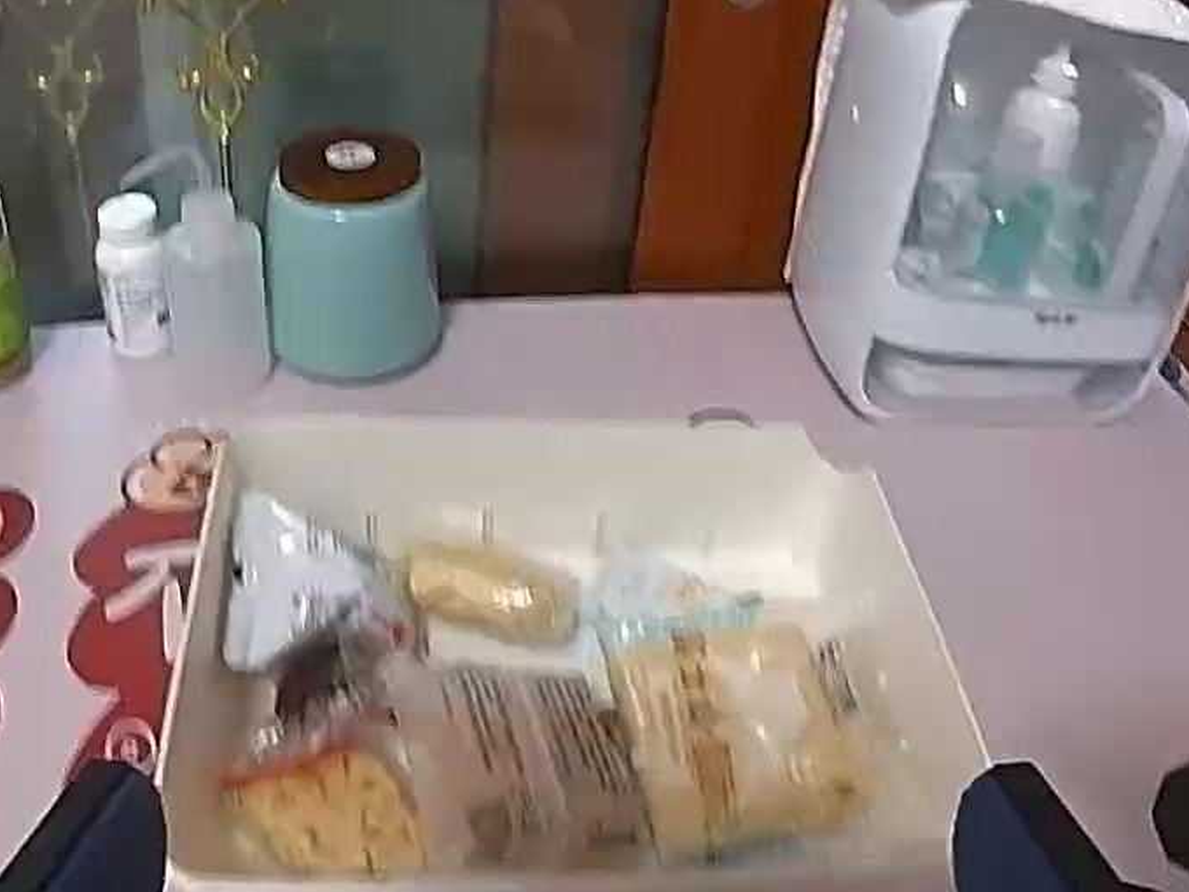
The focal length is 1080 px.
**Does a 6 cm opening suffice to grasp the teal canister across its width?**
nope

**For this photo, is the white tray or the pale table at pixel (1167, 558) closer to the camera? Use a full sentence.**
Weighing the white tray against the pale table for camera distance, the nearer is the white tray.

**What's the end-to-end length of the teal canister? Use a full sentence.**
At its longest, the teal canister measures roughly 16.2 cm.

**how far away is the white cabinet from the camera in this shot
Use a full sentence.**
From the viewpoint of this photo, the white cabinet is 60.3 cm away.

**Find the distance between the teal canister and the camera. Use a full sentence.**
The depth of the teal canister is 61.9 cm.

